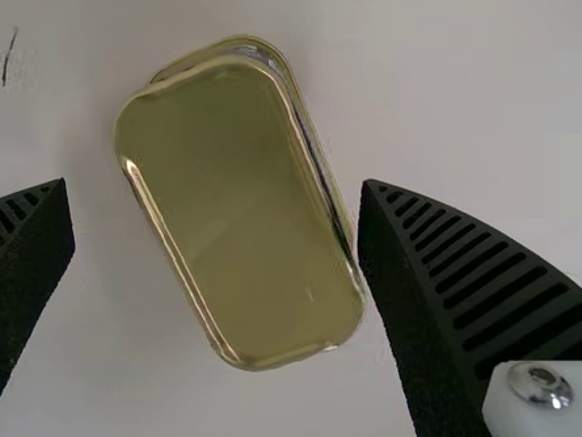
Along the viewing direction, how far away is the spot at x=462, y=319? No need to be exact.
Maybe 9cm.
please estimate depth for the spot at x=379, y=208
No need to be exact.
Approximately 12cm.
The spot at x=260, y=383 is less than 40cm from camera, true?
yes
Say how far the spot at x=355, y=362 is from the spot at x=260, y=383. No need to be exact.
~4cm
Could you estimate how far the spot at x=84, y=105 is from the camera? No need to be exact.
18cm from the camera.
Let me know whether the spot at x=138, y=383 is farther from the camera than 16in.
no
